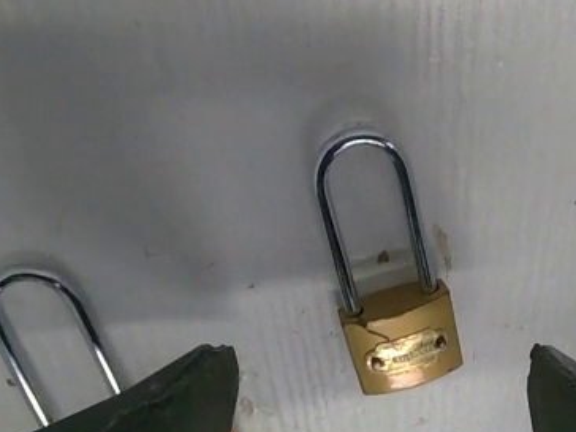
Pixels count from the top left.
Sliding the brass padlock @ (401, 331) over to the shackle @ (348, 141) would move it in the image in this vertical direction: up.
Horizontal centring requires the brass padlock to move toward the left.
